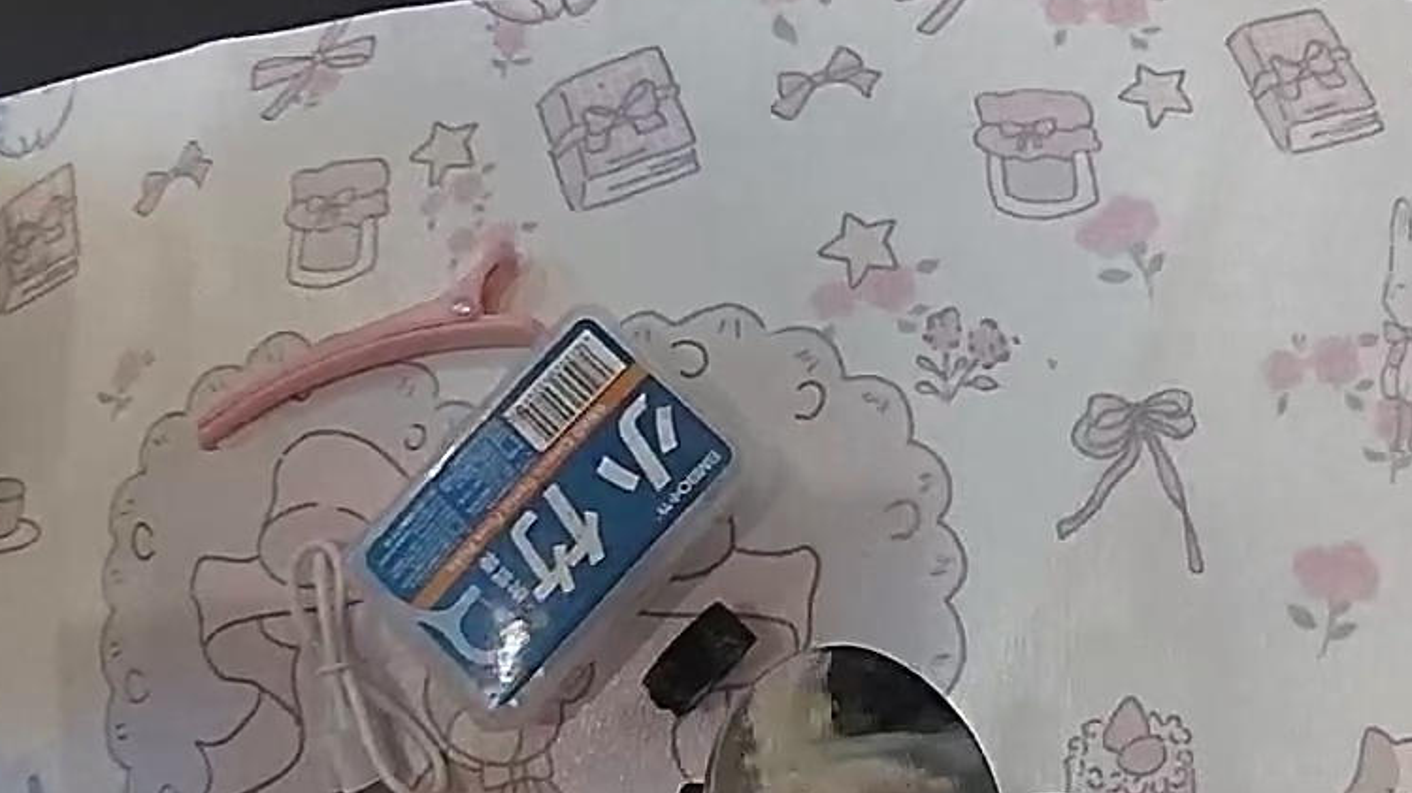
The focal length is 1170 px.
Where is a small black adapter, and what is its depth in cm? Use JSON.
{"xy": [698, 652], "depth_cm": 24.3}
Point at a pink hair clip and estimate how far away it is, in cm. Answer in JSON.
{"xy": [355, 366], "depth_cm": 26.6}
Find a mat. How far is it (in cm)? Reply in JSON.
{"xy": [1241, 394], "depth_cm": 27.0}
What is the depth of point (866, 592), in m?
0.264
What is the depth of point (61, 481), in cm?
26.9
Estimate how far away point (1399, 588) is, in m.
0.263
